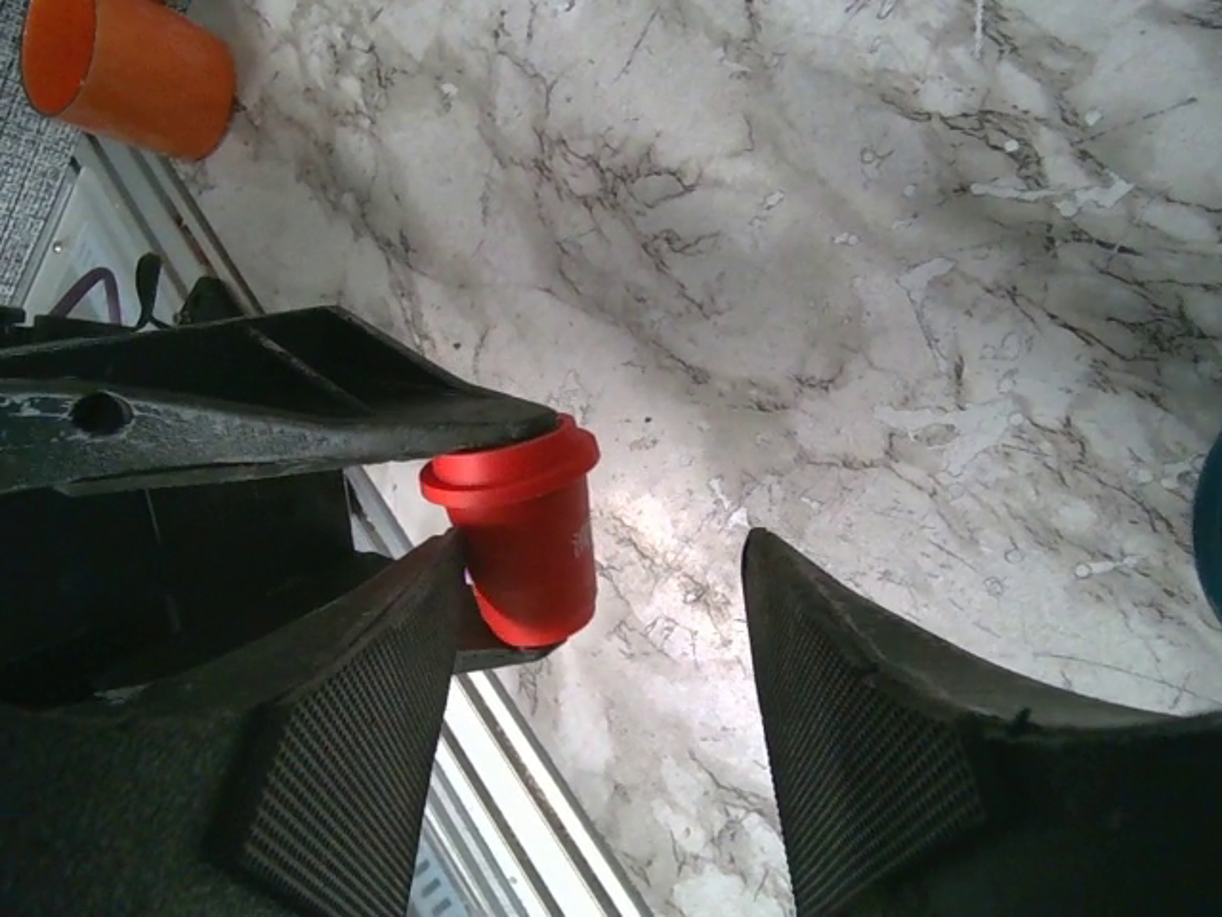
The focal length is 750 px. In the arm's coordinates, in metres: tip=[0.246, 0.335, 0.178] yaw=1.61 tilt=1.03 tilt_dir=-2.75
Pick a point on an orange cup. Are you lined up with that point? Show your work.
Orange cup: pixel (128, 71)
Where the gripper would land if lowered straight down: (586, 553)
Offset right in the picture ≈ -0.357 m
Offset up in the picture ≈ 0.251 m
Picture right, in the arm's axes = (cos(yaw), sin(yaw)) = (cos(1.61), sin(1.61)) = (-0.039, 0.999)
Picture up, in the arm's axes = (-sin(yaw), cos(yaw)) = (-0.999, -0.039)
Move = offset right × picture right + offset up × picture up = -0.357 × (-0.039, 0.999) + 0.251 × (-0.999, -0.039) = (-0.237, -0.366) m
Goal = tip + move = (0.246, 0.335) + (-0.237, -0.366) = (0.009, -0.031) m
Distance to move = √((-0.237)² + (-0.366)²) = 0.436 m
Lined up (within 0.02 m)? 0.436 ≥ 0.02, so no
